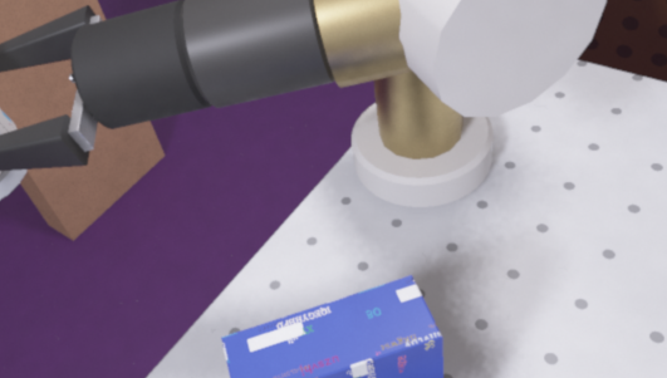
point (437,99) vs point (172,192) nearer: point (437,99)
further back: point (3,91) or point (408,108): point (3,91)
direct distance point (388,160)–point (437,99): 7.2 cm
closer to camera (point (515,98) vs point (374,123)): point (515,98)
point (388,160) depth (from camera): 56.5 cm
Distance (point (3,91), point (515,98)): 146.4 cm
point (172,192)–point (408,108) distance: 151.5 cm
